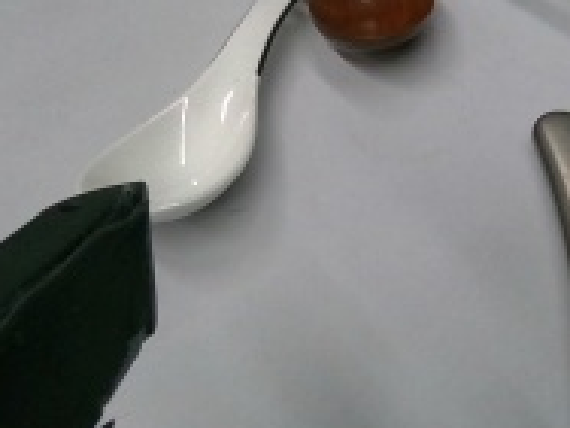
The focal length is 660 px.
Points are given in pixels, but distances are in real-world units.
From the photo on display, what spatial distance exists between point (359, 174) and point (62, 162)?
0.314ft

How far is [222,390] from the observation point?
15.8 centimetres

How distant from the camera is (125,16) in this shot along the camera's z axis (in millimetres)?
266

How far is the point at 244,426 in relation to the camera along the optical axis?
0.15m

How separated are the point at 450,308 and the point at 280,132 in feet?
0.27

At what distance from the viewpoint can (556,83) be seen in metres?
0.19

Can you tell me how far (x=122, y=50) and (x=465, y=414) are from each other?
18.1cm

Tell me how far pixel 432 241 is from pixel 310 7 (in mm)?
101

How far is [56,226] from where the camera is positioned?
0.256 ft

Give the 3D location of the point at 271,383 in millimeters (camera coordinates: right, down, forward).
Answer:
(-2, 38, 155)

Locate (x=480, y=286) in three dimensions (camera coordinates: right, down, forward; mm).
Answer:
(47, 18, 156)

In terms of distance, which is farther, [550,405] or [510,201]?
[510,201]

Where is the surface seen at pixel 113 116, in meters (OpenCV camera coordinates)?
(-0.056, -0.033, 0.228)

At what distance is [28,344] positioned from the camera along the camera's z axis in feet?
0.22

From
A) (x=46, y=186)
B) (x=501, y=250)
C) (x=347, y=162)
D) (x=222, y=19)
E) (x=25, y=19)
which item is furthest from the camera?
(x=25, y=19)

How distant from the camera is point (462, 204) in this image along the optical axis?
0.17 metres

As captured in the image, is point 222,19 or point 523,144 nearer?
point 523,144

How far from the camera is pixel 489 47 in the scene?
20.8 cm

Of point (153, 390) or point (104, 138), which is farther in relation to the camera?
point (104, 138)

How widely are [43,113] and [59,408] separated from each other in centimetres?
18.5

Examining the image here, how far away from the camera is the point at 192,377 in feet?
0.53

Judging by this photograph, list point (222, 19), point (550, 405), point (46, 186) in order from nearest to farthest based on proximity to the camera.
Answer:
point (550, 405)
point (46, 186)
point (222, 19)

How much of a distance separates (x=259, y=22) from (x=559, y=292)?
0.430 feet
